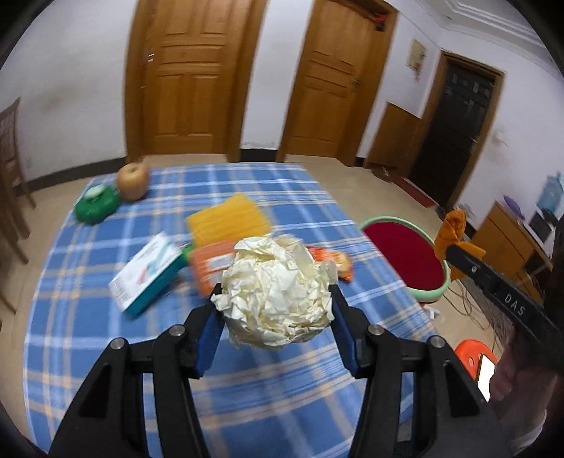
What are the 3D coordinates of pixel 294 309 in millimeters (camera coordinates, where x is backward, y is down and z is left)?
(-95, 35, -7)

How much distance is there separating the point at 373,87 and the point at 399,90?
1.392ft

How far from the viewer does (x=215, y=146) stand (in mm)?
1841

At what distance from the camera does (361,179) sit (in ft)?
6.903

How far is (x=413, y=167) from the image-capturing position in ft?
8.375

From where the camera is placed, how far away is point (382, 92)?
5.843 ft

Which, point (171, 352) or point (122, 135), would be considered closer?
point (171, 352)

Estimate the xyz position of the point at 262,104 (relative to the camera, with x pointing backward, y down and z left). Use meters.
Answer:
(-1.535, -1.047, 0.137)

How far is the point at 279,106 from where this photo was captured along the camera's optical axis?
1600 mm

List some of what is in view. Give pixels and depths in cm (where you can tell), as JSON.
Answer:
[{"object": "orange carton", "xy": [211, 260], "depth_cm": 18.6}, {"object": "crumpled cream paper ball", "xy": [277, 292], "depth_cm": 9.2}, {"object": "blue plaid table", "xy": [88, 334]}, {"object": "snack packet", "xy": [335, 260]}, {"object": "yellow foam net", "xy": [229, 218]}, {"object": "apple", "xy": [132, 179], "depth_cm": 29.9}]

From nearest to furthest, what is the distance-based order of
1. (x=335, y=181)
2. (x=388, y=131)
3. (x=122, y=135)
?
(x=122, y=135) < (x=335, y=181) < (x=388, y=131)

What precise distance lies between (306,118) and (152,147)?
1.529 meters

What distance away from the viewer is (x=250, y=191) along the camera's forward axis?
41.8cm

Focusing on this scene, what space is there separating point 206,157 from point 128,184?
1.653 m

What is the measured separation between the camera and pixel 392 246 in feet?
1.696

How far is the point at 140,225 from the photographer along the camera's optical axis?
0.287 m

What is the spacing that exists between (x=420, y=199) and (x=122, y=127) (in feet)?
9.971

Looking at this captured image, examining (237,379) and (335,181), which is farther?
(335,181)
